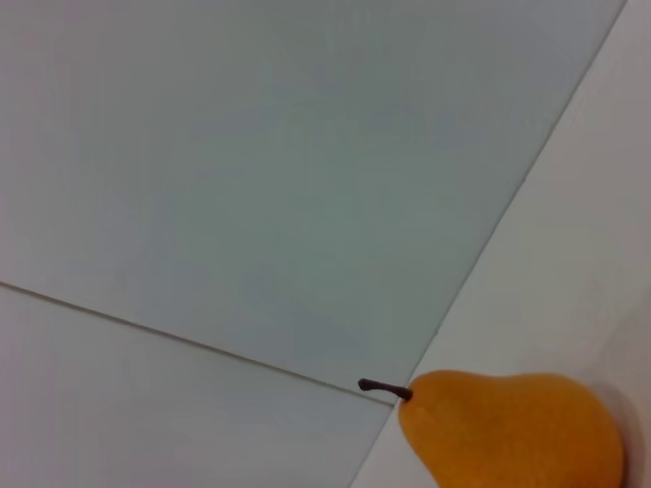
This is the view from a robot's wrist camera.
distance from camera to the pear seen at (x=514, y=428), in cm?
21.3 centimetres.
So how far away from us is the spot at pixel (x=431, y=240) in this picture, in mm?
425 millimetres.
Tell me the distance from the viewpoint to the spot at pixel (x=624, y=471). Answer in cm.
22.8 centimetres.
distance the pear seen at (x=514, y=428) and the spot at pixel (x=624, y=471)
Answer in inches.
2.0 inches.
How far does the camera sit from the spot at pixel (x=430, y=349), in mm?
459 millimetres.
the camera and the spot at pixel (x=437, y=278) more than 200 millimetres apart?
Yes.
